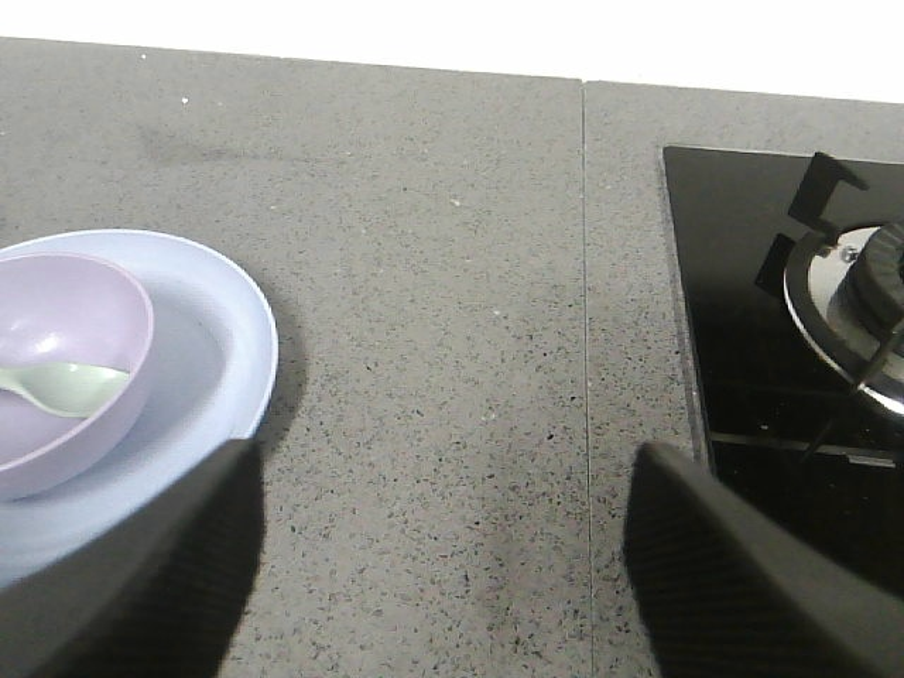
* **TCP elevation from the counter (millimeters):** 200
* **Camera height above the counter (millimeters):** 307
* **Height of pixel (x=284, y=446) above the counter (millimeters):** 0
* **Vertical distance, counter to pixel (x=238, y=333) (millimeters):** 15
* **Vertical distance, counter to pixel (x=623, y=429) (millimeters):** 0
